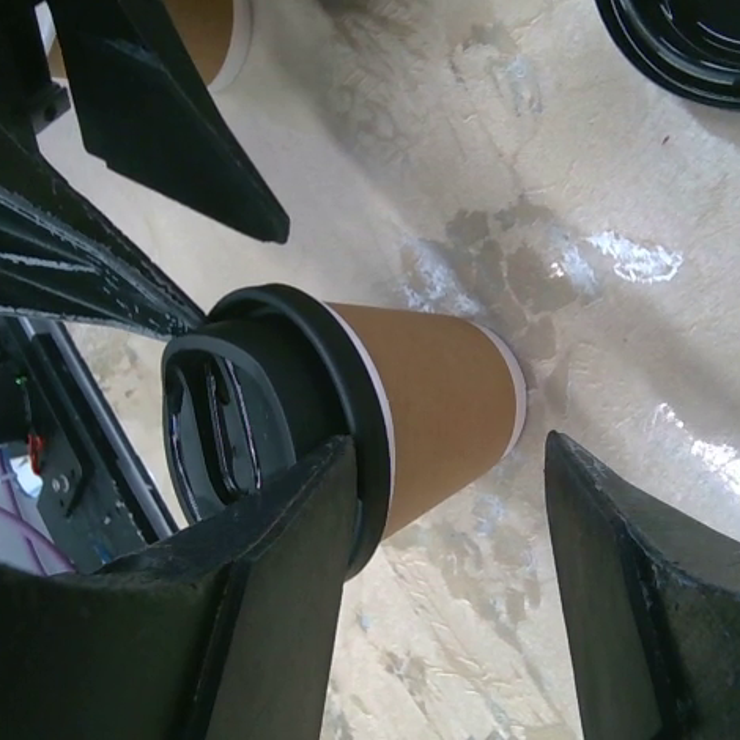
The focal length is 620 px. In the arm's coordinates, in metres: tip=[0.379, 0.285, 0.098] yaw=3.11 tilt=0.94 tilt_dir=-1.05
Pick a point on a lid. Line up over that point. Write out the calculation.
Lid: at (728, 46)
Where the gripper would land: (594, 400)
Offset right in the image ≈ 0.046 m
Offset up in the image ≈ 0.099 m
Image right, in the arm's axes = (cos(yaw), sin(yaw)) = (cos(3.11), sin(3.11)) = (-1.000, 0.032)
Image up, in the arm's axes = (-sin(yaw), cos(yaw)) = (-0.032, -1.000)
Move = offset right × image right + offset up × image up = 0.046 × (-1.000, 0.032) + 0.099 × (-0.032, -1.000) = (-0.049, -0.098) m
New position = tip + move = (0.379, 0.285) + (-0.049, -0.098) = (0.330, 0.187) m
Length of the move = √((-0.049)² + (-0.098)²) = 0.110 m
Lined up before the move (within 0.02 m)? 0.110 ≥ 0.02, so no
